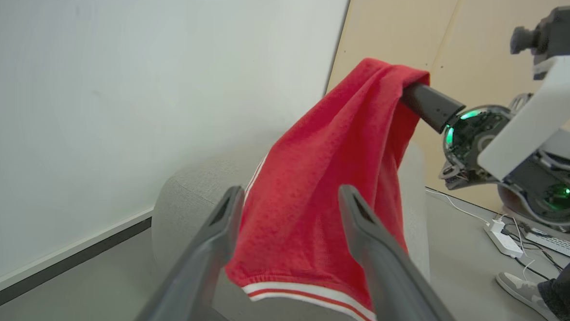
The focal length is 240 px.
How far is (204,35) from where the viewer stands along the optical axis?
70.8 centimetres

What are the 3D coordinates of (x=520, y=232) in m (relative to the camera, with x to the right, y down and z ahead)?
(1.258, 0.382, 1.172)

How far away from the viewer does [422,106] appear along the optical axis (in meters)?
0.20

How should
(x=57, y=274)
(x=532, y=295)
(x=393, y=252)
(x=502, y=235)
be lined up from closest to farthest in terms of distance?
(x=393, y=252)
(x=57, y=274)
(x=532, y=295)
(x=502, y=235)

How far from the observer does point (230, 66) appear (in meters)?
0.84

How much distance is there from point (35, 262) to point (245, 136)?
30.69 inches

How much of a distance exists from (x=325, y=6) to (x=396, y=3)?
1.193 ft

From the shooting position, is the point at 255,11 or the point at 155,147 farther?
the point at 255,11

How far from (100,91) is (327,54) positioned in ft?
4.36

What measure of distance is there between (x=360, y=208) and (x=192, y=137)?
801 mm

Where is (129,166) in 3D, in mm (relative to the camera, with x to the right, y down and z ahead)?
(-428, 16, 642)

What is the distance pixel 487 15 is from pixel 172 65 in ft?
4.64

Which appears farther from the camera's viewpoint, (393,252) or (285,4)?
(285,4)

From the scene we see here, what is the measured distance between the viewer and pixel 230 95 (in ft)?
2.93

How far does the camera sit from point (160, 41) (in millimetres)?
604

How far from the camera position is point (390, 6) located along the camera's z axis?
4.095 ft

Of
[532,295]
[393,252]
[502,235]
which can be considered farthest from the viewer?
[502,235]

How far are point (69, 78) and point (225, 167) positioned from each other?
35.9cm

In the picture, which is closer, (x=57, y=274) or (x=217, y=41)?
(x=57, y=274)

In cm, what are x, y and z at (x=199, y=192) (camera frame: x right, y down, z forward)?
(-16.6, 6.3, 45.4)

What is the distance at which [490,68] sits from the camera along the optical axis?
1.15 metres

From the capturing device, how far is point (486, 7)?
1.09m

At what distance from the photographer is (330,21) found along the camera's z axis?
1404 mm
